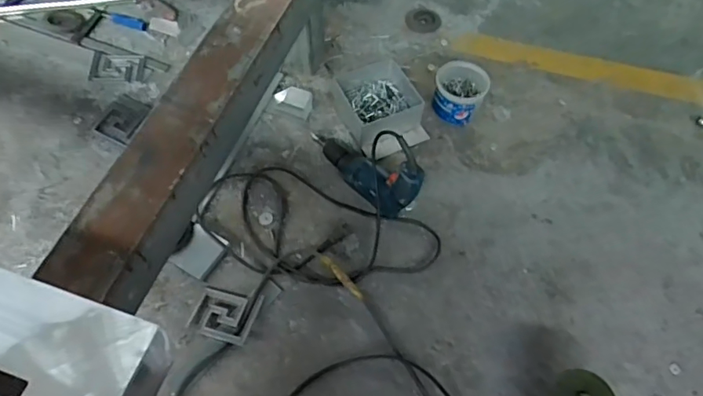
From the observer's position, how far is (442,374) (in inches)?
36.09

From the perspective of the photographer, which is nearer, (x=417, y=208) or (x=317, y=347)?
(x=317, y=347)

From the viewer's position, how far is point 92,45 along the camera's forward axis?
125.3 centimetres

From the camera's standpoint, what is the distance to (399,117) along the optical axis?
1.13 m

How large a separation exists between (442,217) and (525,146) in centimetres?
27.8

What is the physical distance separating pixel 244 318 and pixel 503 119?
0.74 m

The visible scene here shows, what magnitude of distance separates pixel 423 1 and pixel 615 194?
0.70 m

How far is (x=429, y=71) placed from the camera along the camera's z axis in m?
1.25

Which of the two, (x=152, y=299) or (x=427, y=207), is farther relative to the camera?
(x=427, y=207)

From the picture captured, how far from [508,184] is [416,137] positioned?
0.23 metres

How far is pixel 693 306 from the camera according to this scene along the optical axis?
1025mm

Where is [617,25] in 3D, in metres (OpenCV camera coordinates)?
(0.625, -0.405, 1.206)

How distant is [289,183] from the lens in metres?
1.09

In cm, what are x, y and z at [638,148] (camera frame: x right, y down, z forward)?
(66.6, -11.6, 119.1)

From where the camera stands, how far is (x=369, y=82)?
1196mm

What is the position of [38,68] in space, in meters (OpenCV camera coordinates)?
(-0.751, -0.309, 1.227)

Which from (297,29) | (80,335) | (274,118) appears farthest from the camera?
(274,118)

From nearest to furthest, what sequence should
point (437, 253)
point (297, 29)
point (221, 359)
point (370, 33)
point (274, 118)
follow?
point (297, 29) < point (221, 359) < point (437, 253) < point (274, 118) < point (370, 33)

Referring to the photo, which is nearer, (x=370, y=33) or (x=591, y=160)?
(x=591, y=160)

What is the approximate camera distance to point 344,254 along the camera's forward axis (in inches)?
40.20

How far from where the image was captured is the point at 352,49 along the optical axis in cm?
129.2

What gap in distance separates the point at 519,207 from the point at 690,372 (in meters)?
0.45

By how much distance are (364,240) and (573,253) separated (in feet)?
1.40
